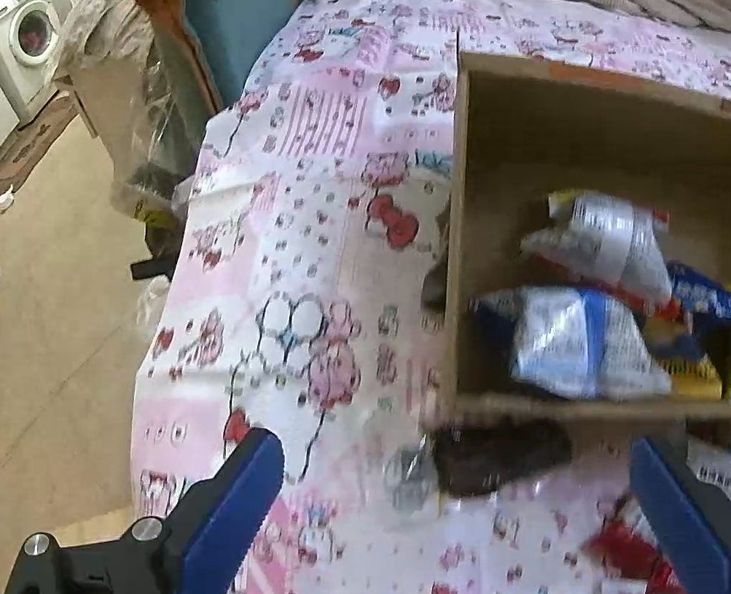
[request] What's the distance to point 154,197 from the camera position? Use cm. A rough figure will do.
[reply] 63 cm, roughly.
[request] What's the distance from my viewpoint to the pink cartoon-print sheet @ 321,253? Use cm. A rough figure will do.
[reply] The camera is 37 cm from the pink cartoon-print sheet @ 321,253.
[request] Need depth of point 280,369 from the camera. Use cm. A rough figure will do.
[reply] 31 cm from the camera.
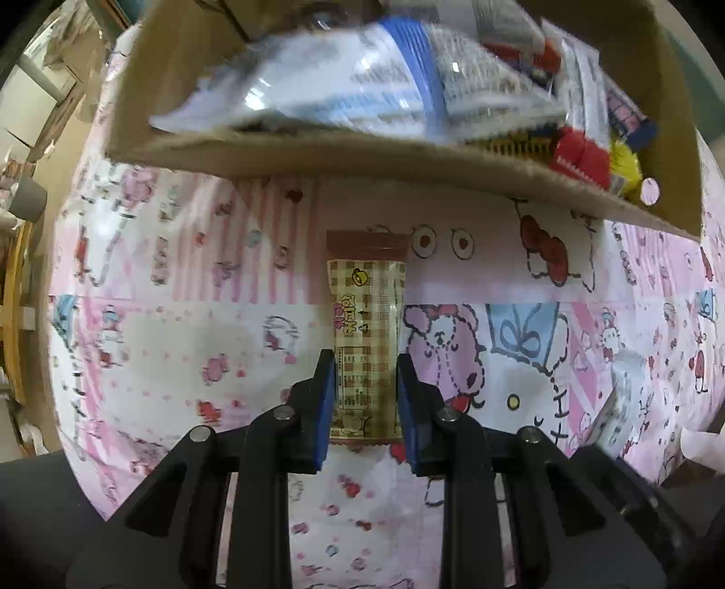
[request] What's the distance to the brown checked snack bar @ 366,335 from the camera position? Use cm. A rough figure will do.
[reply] 11 cm, roughly.
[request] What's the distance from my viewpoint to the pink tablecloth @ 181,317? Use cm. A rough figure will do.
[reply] The camera is 12 cm from the pink tablecloth @ 181,317.
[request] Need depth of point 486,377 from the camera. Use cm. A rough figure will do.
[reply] 13 cm from the camera.
